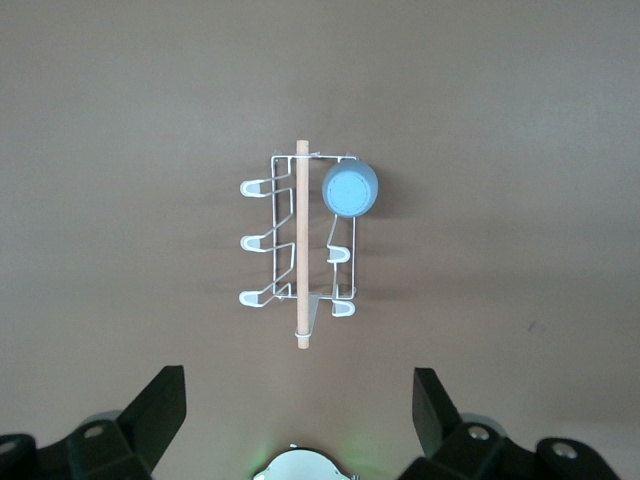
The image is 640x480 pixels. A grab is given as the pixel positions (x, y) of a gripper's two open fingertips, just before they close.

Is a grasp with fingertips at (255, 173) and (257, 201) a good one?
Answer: Yes

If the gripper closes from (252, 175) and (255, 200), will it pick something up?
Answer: Yes

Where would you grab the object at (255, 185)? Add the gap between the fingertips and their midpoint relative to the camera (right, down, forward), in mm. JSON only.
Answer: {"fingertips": [[257, 170], [259, 203]], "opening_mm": 41, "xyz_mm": [-82, -73, 493]}

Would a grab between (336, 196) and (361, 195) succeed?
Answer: No

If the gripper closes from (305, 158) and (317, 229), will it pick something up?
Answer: No

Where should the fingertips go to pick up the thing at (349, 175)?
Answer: [[315, 191], [386, 183]]

